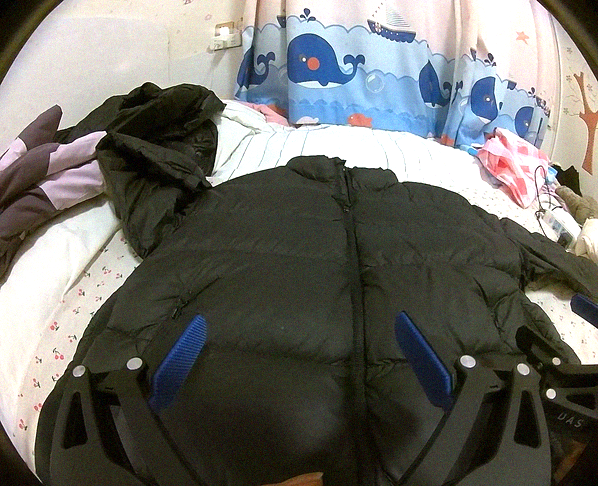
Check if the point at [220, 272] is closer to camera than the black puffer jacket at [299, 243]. Yes
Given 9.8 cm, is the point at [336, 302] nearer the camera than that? No
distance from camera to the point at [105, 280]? 23.4 cm
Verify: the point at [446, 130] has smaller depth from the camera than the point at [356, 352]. No
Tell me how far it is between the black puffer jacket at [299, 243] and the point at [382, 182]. 26.8 cm
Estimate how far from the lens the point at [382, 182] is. 42.3 cm
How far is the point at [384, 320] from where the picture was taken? 16.4 cm
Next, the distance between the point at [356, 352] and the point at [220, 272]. 13.7 cm
